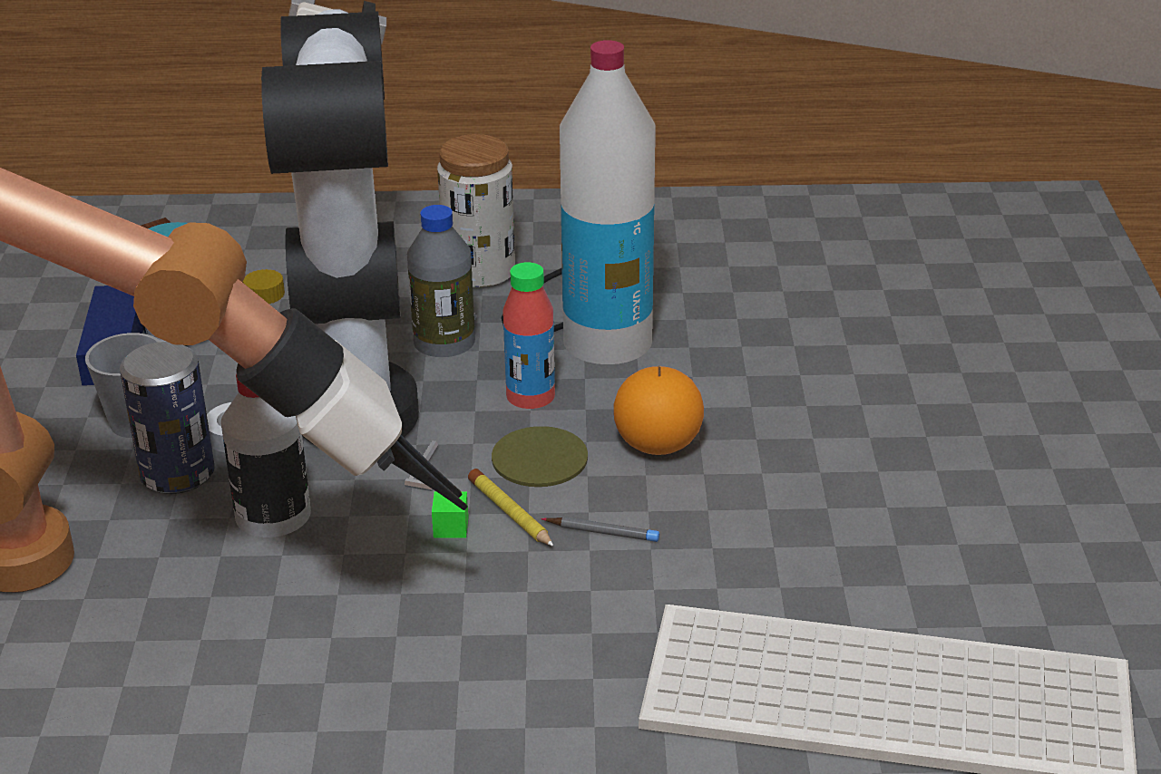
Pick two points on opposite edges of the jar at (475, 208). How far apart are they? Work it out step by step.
Physical span ~ 15.7 cm
Edge pixels: (473, 134), (478, 288)
Span in pixels = sqrt((478 - 473)**2 + (288 - 134)**2) = 154 px
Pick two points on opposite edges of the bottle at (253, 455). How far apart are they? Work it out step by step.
Physical span ~ 6.4 cm
Edge pixels: (226, 459), (303, 448)
Span in pixels = sqrt((303 - 226)**2 + (459 - 448)**2) = 78 px
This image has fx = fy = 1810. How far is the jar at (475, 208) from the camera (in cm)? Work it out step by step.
Depth = focal length * physical span / span in pixels = 1810 * 15.7 / 154 = 184.5 cm
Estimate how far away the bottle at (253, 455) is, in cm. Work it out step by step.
Depth = focal length * physical span / span in pixels = 1810 * 6.4 / 78 = 148.5 cm
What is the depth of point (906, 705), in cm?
134.4
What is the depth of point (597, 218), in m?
1.66
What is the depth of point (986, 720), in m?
1.33
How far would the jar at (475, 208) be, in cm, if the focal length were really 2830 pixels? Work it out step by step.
Depth = focal length * physical span / span in pixels = 2830 * 15.7 / 154 = 288.5 cm
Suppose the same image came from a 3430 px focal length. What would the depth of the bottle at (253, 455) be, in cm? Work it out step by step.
Depth = focal length * physical span / span in pixels = 3430 * 6.4 / 78 = 281.4 cm
